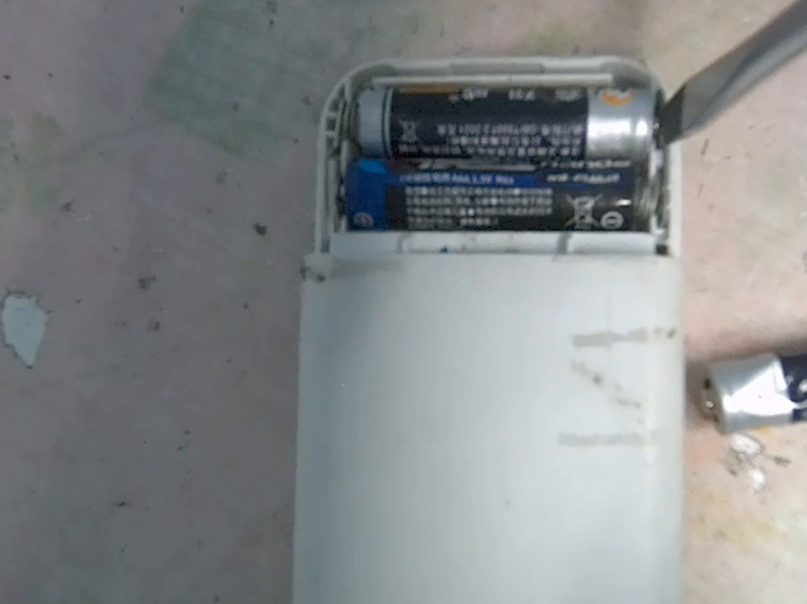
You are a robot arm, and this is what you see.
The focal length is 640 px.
Q1. what's the real distance the silver-capped battery @ (x=454, y=123) to the blue-banded battery @ (x=397, y=194)
Reply in plain English.
A1. The 3D distance between the silver-capped battery @ (x=454, y=123) and the blue-banded battery @ (x=397, y=194) comes to 13 mm.

Q2. The silver-capped battery @ (x=454, y=123), length end to end? Reply in plain English.
A2. The actual length of the silver-capped battery @ (x=454, y=123) is close to 44 mm.

Q3. How far is the blue-banded battery @ (x=397, y=194) from me, looking through this camera? Reply in plain English.
A3. The distance from the camera to the blue-banded battery @ (x=397, y=194) is 95 mm.

